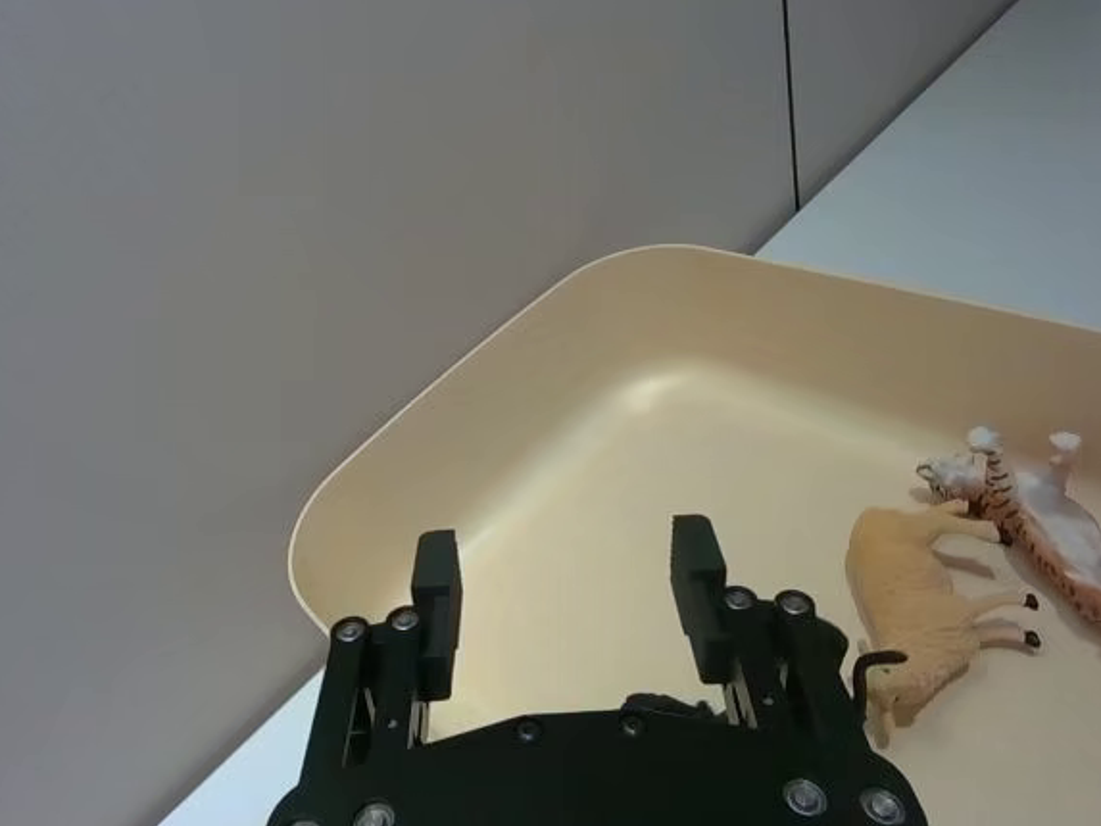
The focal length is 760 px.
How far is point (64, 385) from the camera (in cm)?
22.6
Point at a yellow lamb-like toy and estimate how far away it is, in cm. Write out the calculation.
Location: (921, 627)
Endpoints: (871, 510), (961, 668)
Apparent span = sqrt((961 - 871)^2 + (668 - 510)^2) = 182 px
Real span: about 6.6 cm
Distance from the camera = focal length * real span / apparent span = 760 * 6.6 / 182 = 27.6 cm
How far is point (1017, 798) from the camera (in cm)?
24.0
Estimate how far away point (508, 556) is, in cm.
33.7
